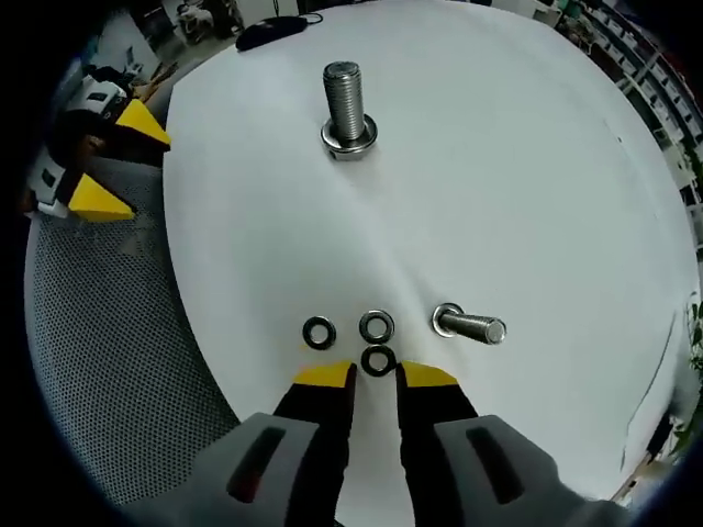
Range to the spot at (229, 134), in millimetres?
158 millimetres
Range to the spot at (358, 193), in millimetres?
141 millimetres
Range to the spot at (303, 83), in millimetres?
166 millimetres
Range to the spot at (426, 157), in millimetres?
145 millimetres
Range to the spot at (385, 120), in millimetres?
152 millimetres
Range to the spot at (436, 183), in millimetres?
141 millimetres
